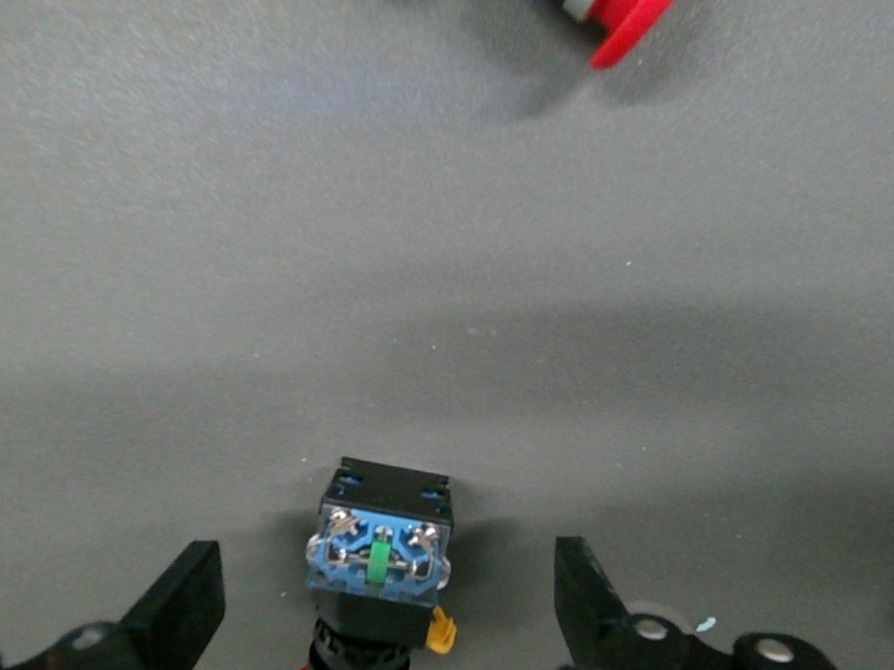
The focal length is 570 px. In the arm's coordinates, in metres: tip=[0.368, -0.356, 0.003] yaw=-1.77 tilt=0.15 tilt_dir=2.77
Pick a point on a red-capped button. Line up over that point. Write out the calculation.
Red-capped button: at (375, 567)
Going straight down, the gripper lands at: (390, 576)
Error right in the image ~ -0.003 m
Error up in the image ~ 0.014 m
Image right, in the arm's axes = (cos(yaw), sin(yaw)) = (cos(-1.77), sin(-1.77)) = (-0.198, -0.980)
Image up, in the arm's axes = (-sin(yaw), cos(yaw)) = (0.980, -0.198)
Move = error right * image right + error up * image up = -0.003 * (-0.198, -0.980) + 0.014 * (0.980, -0.198) = (0.014, 0.000) m
Goal = tip + move = (0.368, -0.356) + (0.014, 0.000) = (0.382, -0.356) m
Distance to move = sqrt(0.014**2 + 0.000**2) = 0.014 m
Lined up already (within 0.02 m)? 0.014 < 0.02, so yes
